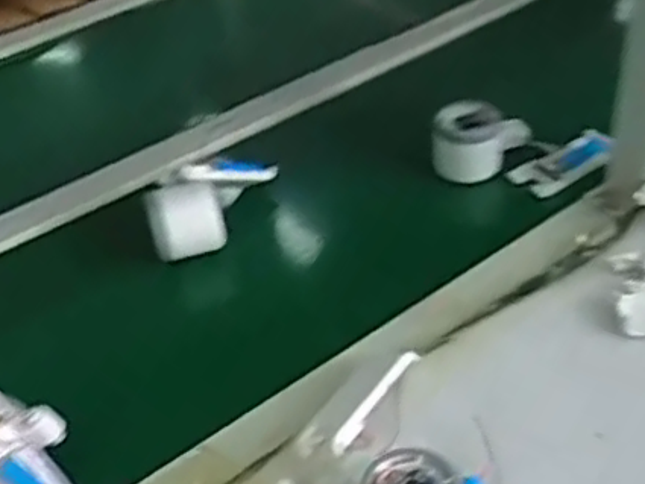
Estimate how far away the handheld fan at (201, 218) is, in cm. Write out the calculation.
Edge pixels: (144, 208), (279, 172)
Real span ≈ 12.2 cm
Apparent span = √((279 - 144)² + (208 - 172)²) = 140 px
Focal length ≈ 880 px
Depth = focal length · real span / apparent span = 880 · 12.2 / 140 = 76.7 cm
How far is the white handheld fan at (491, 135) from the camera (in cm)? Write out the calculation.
Edge pixels: (432, 128), (609, 160)
Real span ≈ 17.0 cm
Apparent span = √((609 - 432)² + (160 - 128)²) = 180 px
Depth = focal length · real span / apparent span = 880 · 17.0 / 180 = 83.1 cm
